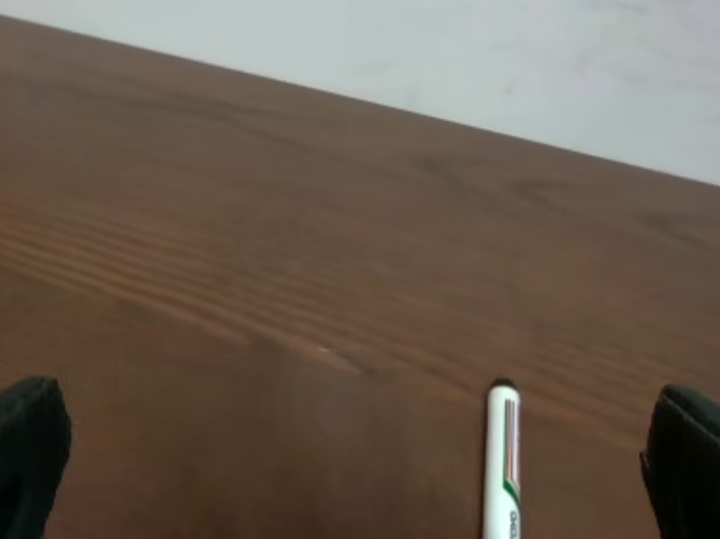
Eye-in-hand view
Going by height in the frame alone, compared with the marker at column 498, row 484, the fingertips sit higher.
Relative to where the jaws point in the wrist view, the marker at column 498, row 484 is 15.6 cm down.
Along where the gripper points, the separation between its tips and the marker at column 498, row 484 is 11.4 cm.
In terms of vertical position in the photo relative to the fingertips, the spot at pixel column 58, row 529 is further down.
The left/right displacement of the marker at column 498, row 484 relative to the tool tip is 6.3 cm to the right.
